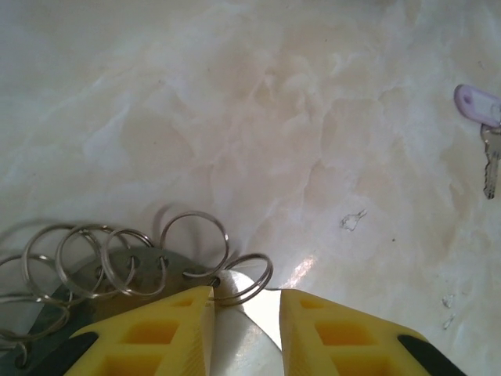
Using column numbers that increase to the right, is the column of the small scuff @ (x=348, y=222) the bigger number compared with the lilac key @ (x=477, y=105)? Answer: No
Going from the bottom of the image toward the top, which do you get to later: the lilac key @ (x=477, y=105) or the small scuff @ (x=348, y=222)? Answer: The lilac key
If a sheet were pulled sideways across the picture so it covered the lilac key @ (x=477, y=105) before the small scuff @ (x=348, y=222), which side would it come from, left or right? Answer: Right
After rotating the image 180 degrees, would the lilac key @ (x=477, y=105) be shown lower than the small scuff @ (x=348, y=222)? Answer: Yes
